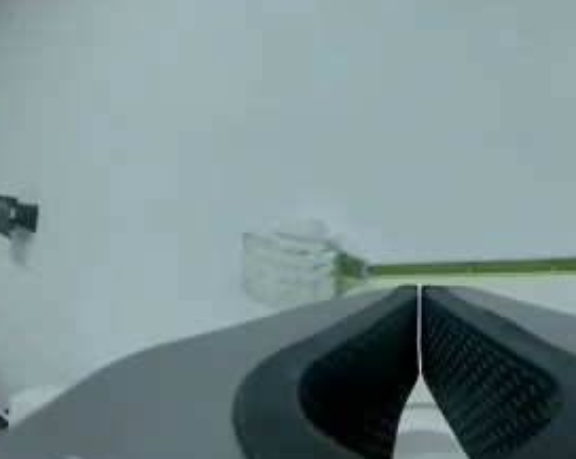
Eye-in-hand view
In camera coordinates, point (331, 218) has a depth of 800 millimetres.
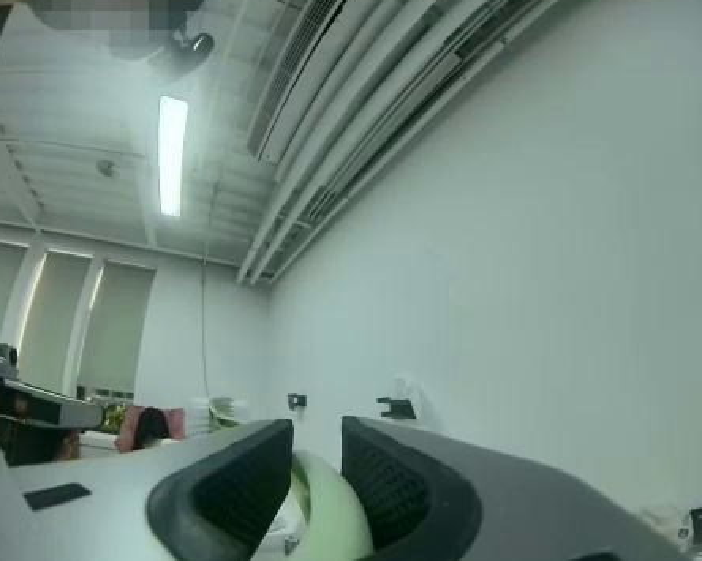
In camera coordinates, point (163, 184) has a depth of 1486 millimetres.
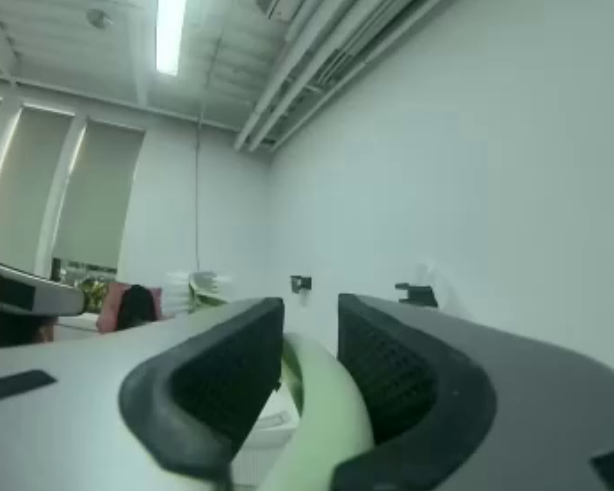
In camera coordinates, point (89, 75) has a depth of 1948 millimetres.
